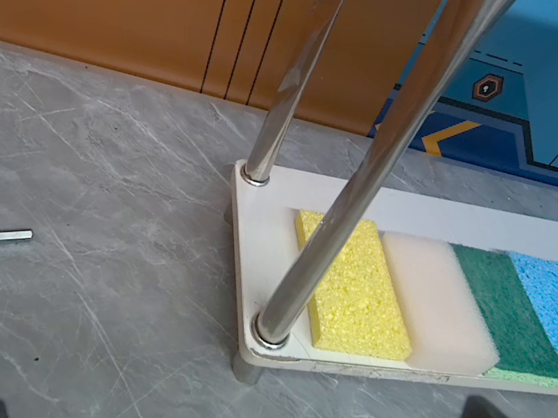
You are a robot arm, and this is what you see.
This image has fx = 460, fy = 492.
Tell me the distance between the camera and the spot at pixel (101, 279).
A. 84.9 centimetres
B. 39.5 centimetres
C. 182.6 centimetres
D. 18.3 centimetres
B
Please tell me the depth of the spot at pixel (159, 78) as seen from the camera.
A. 18.1 centimetres
B. 64.4 centimetres
C. 34.1 centimetres
D. 9.6 centimetres
B
Guess how far the spot at pixel (427, 54) is from the lens.
A. 27.5 centimetres
B. 19.5 centimetres
C. 38.8 centimetres
B
Less than 33 centimetres from the camera: is that where the spot at pixel (301, 221) is?
A. No
B. Yes
A
Could you check if the spot at pixel (38, 195) is closer to the camera than 20 centimetres?
A. Yes
B. No
B
Distance from the spot at pixel (159, 78) to the spot at pixel (134, 174)?
A. 6.2 centimetres
B. 21.7 centimetres
C. 14.2 centimetres
D. 9.4 centimetres
B
